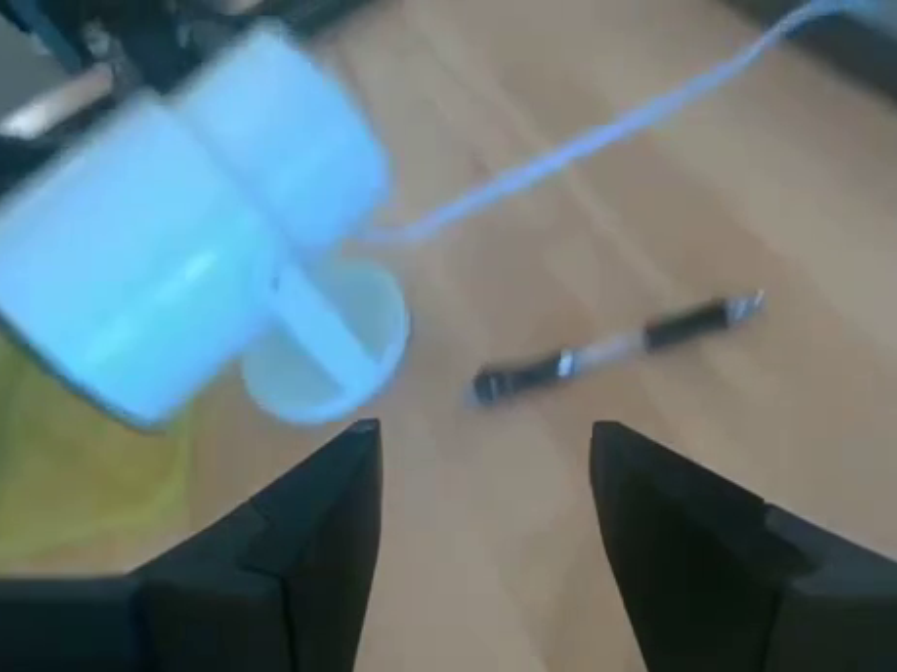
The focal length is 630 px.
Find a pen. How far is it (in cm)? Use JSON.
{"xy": [503, 379], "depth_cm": 30.9}
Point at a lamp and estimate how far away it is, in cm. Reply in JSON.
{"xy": [147, 264], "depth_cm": 23.0}
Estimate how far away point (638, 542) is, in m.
0.090
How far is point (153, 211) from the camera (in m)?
0.226
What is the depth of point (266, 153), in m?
0.241
